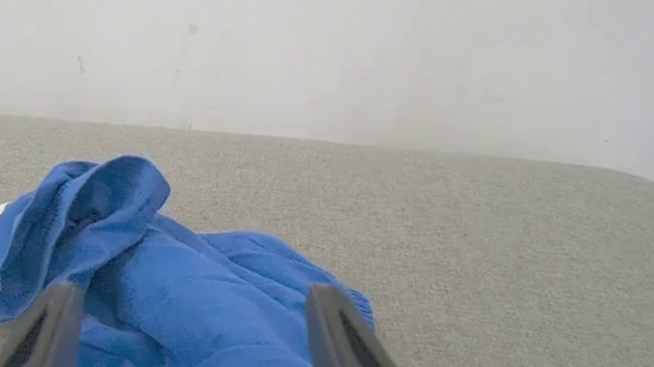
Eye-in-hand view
**Question:** Point <114, 56> or point <503, 283>, which one's closer?
**Answer:** point <503, 283>

**Question:** Which is closer: point <440, 266>, point <457, 108>?
**Answer:** point <440, 266>

**Question:** Give the depth of point <306, 109> relative to the camera. Use centimetres.
**Answer:** around 65.1 centimetres

